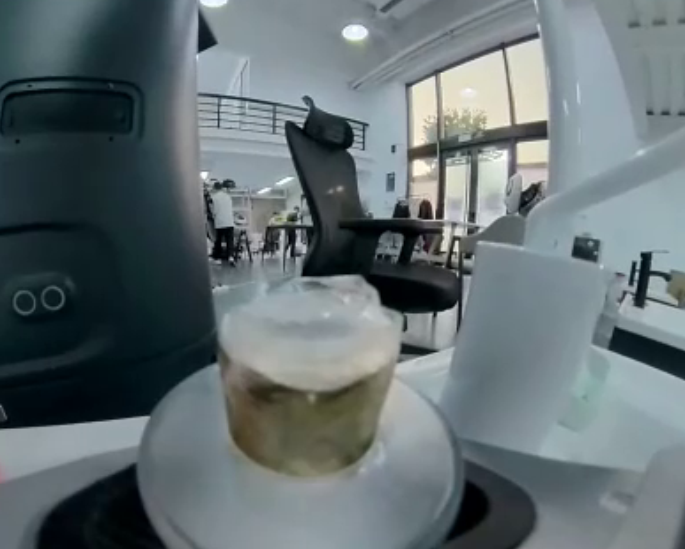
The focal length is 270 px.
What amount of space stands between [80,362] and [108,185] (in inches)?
6.28

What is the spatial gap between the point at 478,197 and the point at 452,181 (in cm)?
71.1

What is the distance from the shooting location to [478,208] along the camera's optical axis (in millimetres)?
5096

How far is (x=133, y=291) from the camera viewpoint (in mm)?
190

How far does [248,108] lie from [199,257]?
594.2 centimetres

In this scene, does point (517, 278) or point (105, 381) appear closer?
point (517, 278)

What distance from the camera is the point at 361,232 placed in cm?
84.8

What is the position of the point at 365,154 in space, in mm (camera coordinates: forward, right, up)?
(6533, 626, 2939)

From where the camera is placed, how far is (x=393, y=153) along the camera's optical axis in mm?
6319

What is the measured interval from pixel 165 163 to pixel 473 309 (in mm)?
267

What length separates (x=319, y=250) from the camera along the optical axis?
2.995 feet

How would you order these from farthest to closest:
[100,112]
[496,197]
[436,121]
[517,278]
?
[436,121] → [496,197] → [100,112] → [517,278]

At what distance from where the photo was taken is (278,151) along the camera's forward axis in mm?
5429

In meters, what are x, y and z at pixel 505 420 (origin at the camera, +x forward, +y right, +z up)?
(0.094, 0.068, -0.056)

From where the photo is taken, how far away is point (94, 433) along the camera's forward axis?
6.9cm

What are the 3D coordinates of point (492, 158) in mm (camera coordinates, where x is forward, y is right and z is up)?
(4765, 2840, 2174)

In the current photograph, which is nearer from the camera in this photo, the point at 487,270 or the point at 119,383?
the point at 487,270

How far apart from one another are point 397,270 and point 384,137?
248.82 inches

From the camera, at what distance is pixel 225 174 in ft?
16.402

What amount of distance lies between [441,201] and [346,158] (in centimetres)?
507.4

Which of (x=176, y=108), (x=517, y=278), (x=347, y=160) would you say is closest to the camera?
(x=517, y=278)

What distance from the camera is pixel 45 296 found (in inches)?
5.23

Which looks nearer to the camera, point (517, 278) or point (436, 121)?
point (517, 278)
